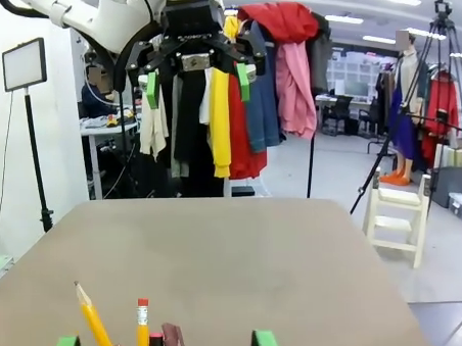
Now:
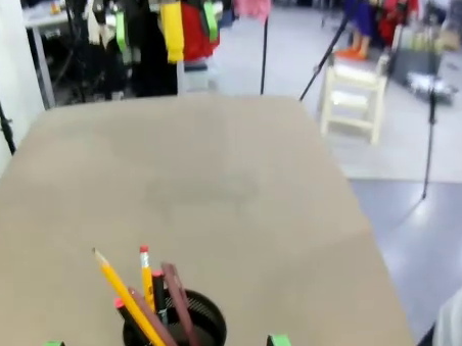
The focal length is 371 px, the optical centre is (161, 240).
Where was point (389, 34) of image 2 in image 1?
[431, 153]
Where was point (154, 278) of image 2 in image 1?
[152, 340]
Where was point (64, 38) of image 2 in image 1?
[119, 153]
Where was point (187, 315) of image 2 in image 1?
out of view
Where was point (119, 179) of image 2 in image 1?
[145, 266]
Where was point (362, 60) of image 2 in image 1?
[405, 185]
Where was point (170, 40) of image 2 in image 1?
[217, 156]
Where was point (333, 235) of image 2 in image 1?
[376, 331]
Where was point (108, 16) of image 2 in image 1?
[143, 78]
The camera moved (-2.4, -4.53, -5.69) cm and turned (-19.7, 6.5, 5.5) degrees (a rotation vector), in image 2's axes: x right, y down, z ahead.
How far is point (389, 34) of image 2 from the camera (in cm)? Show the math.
In image 1: (431, 153)
Lens distortion: too large to triangulate
Depth by eye ≈ 304.6 cm
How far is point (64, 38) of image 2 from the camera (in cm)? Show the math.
In image 1: (119, 153)
Lens distortion: too large to triangulate
Depth by eye ≈ 316.9 cm
